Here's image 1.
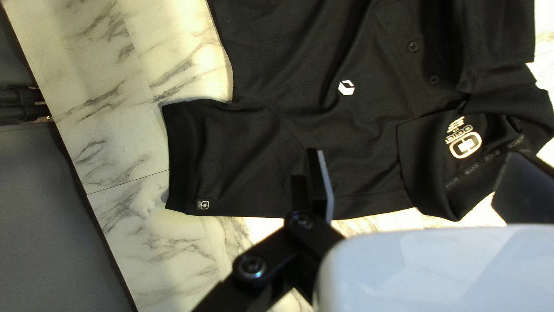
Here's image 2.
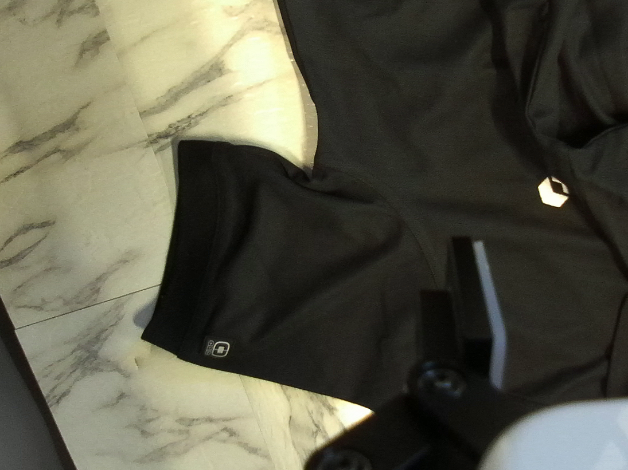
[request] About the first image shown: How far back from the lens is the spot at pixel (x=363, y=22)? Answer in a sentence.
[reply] The spot at pixel (x=363, y=22) is at a depth of 15.0 in.
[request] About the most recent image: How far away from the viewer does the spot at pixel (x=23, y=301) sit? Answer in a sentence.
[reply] The z-distance from the camera to the spot at pixel (x=23, y=301) is 19.6 in.
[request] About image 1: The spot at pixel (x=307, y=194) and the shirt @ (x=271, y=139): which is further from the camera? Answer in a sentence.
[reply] Seen from the camera, of the spot at pixel (x=307, y=194) and the shirt @ (x=271, y=139) the further one is the shirt @ (x=271, y=139).
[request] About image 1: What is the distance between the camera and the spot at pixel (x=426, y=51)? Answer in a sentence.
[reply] The spot at pixel (x=426, y=51) lies at roughly 15.4 in from the camera.
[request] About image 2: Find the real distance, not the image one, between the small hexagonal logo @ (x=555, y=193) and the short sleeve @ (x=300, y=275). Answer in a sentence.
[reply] From the small hexagonal logo @ (x=555, y=193) to the short sleeve @ (x=300, y=275) it is 7.3 in.
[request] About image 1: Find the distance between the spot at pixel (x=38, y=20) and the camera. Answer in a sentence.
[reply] In camera coordinates, the spot at pixel (x=38, y=20) has a depth of 16.7 in.
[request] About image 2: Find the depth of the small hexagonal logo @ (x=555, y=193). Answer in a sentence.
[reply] The camera's distance to the small hexagonal logo @ (x=555, y=193) comes out to 15.8 in.
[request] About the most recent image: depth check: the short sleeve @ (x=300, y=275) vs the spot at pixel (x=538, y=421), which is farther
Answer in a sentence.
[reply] Ranking the short sleeve @ (x=300, y=275) and the spot at pixel (x=538, y=421) by depth, the farther comes out as the short sleeve @ (x=300, y=275).
